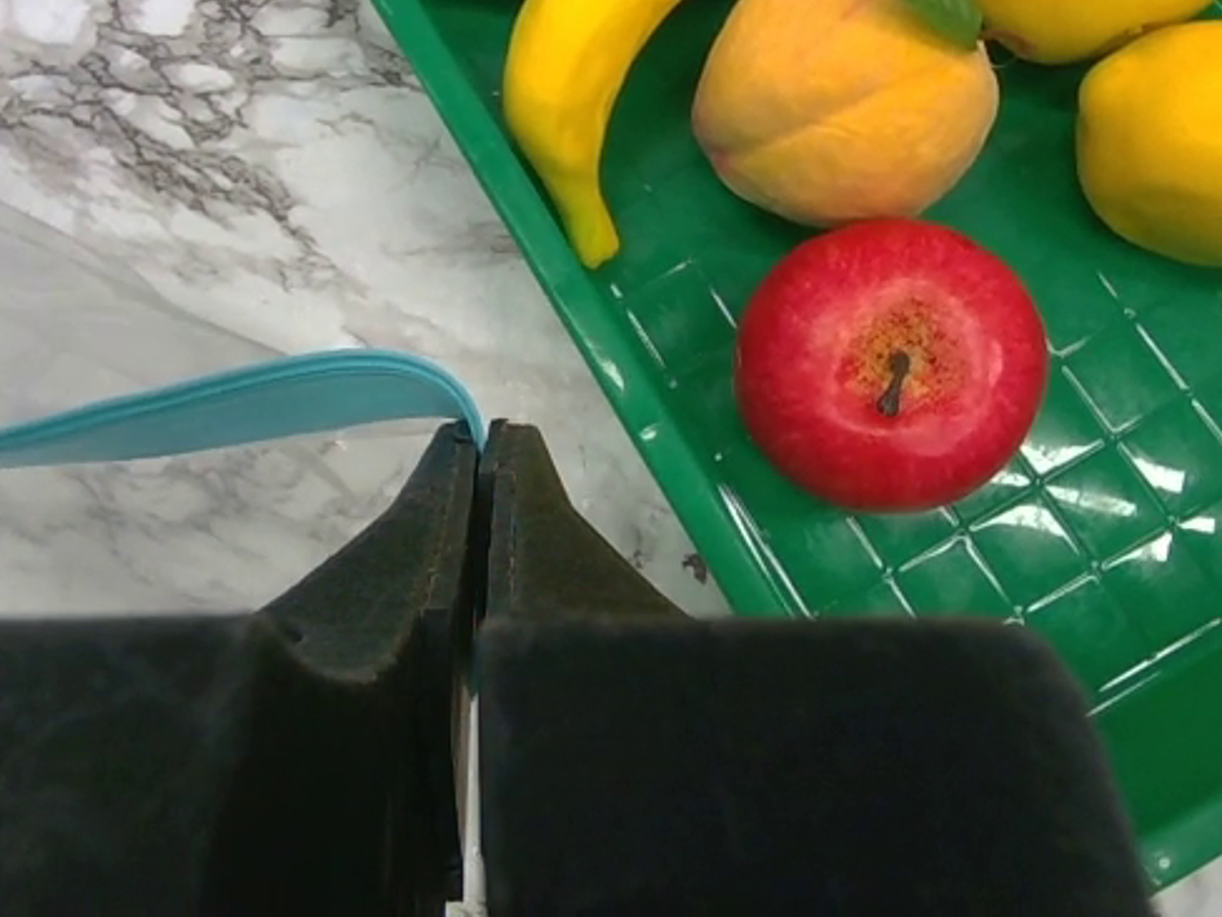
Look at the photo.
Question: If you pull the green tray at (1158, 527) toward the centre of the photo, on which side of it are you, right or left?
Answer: left

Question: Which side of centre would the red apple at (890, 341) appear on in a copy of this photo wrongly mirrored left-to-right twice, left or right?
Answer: right

